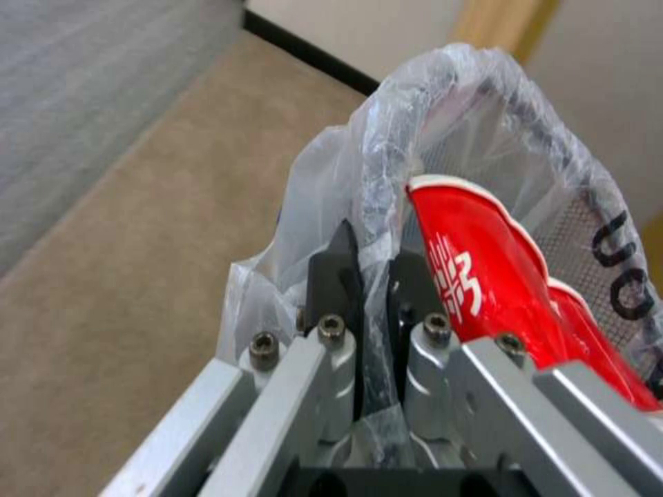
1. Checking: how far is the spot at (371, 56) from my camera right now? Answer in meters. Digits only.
1.033
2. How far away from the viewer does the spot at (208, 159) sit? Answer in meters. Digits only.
0.715
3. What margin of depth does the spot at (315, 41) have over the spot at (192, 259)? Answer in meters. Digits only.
0.472
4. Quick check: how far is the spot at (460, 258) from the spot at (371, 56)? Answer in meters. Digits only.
0.995
